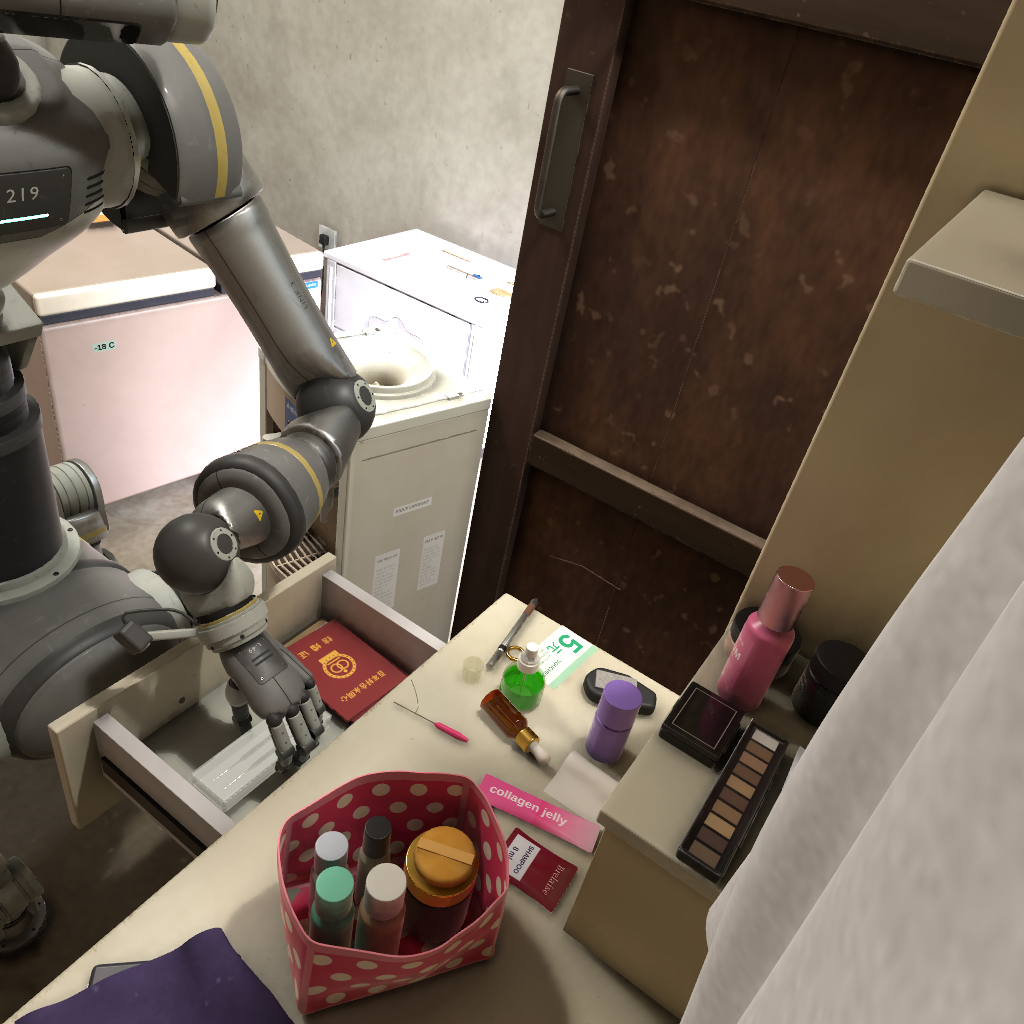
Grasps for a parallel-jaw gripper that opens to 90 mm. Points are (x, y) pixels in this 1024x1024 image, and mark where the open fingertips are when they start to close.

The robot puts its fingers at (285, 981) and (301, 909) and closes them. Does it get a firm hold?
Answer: No

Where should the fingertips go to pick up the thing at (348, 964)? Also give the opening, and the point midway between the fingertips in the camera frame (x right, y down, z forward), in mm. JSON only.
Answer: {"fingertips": [[393, 1000], [395, 951]], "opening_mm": 29, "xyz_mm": [-74, 291, 507]}

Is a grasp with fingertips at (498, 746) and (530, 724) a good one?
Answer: Yes

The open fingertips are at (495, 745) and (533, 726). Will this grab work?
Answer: Yes

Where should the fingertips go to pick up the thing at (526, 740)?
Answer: [[497, 745], [532, 725]]

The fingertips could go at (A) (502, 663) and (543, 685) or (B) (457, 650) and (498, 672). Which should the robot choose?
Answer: A

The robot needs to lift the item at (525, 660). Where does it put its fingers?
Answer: [[504, 664], [548, 676]]

